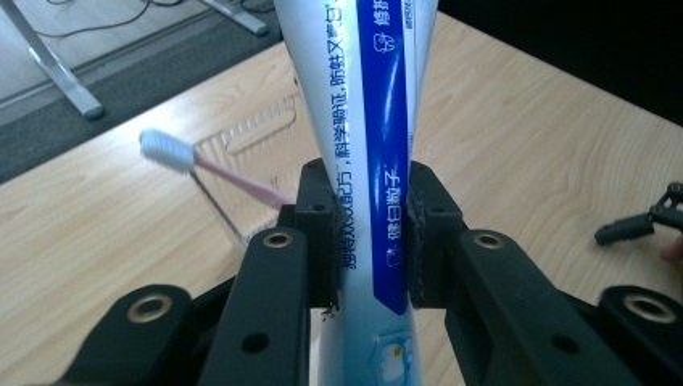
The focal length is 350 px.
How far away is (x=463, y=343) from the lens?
76mm

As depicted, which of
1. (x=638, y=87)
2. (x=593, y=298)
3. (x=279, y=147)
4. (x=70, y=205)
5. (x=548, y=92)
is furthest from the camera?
(x=638, y=87)

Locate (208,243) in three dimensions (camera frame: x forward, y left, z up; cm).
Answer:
(29.2, 11.0, -4.3)

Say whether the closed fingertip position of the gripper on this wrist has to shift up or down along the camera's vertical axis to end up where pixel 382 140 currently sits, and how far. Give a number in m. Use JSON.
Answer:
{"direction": "up", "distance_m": 0.019}

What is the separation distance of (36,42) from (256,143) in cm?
147.3

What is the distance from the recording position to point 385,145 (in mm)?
87

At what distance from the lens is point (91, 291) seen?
0.27 m

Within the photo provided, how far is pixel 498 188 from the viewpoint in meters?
0.34

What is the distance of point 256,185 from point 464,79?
33.2cm

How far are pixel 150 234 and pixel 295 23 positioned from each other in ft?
0.88

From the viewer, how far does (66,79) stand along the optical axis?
123.5 centimetres

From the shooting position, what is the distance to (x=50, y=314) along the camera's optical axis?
0.836 ft

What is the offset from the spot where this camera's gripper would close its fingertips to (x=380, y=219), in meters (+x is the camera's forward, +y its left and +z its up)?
(-0.024, 0.000, 0.000)

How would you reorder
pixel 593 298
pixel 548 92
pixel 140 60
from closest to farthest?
1. pixel 593 298
2. pixel 548 92
3. pixel 140 60

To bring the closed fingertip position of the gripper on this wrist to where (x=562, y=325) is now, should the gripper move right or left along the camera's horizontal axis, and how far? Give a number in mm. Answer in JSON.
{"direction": "right", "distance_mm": 24}

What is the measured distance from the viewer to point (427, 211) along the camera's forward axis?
0.08 m

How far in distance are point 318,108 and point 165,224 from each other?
0.861ft

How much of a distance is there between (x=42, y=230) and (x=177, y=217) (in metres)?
0.11

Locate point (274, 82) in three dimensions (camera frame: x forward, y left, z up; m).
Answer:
(0.411, 0.077, 0.129)

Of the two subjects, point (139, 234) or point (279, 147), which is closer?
point (279, 147)

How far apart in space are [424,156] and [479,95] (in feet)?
0.42

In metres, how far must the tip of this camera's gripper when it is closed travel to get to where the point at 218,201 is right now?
0.14

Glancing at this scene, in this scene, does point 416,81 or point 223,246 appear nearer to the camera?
point 416,81

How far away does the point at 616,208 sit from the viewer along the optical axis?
13.12 inches

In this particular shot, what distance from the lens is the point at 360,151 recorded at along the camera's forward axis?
0.09 meters

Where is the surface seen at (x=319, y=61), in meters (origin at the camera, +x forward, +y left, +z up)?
(0.084, 0.005, 0.032)

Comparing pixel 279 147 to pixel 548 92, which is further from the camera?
pixel 548 92
